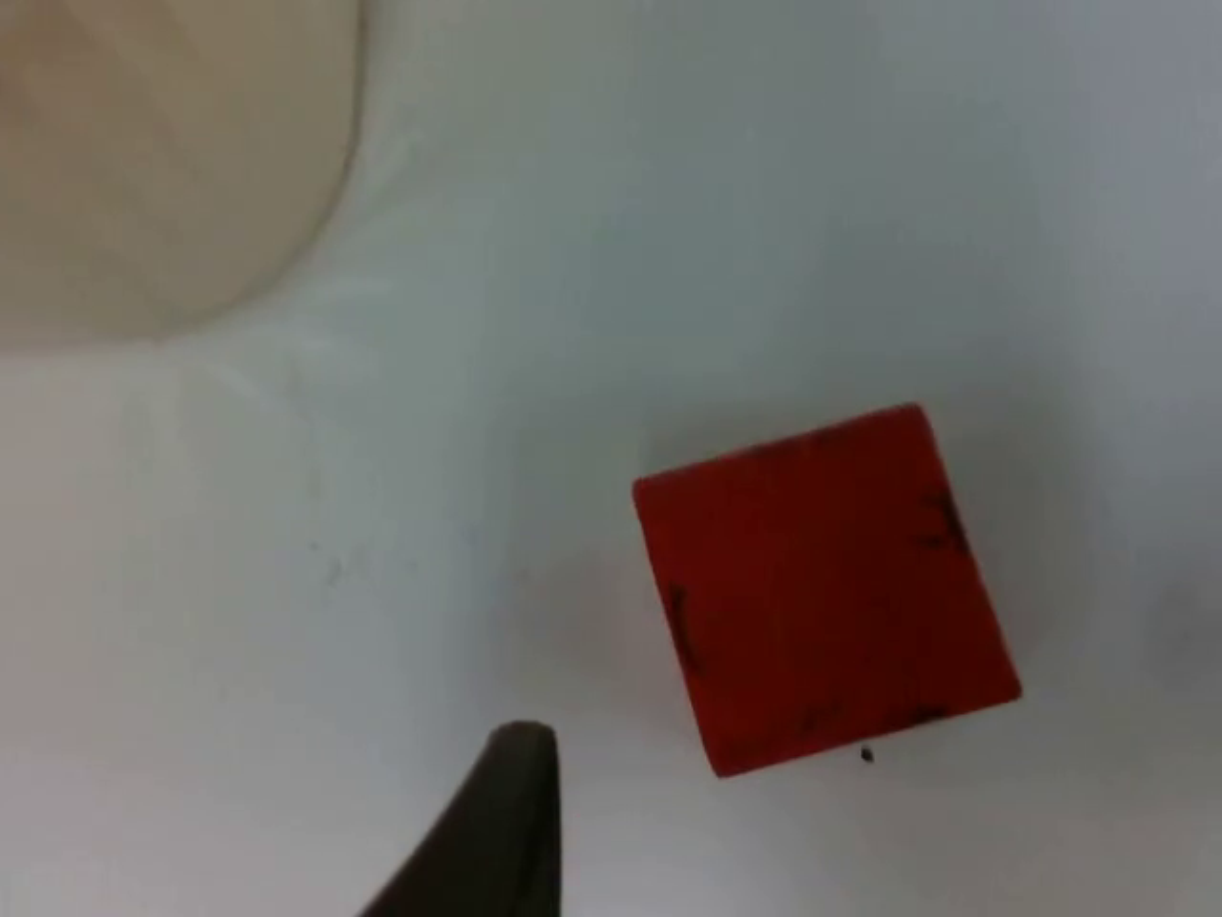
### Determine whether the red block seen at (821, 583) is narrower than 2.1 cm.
nope

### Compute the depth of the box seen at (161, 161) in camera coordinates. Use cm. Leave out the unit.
19.2

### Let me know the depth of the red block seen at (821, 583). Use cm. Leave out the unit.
18.3

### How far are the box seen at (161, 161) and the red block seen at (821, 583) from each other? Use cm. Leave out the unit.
12.7

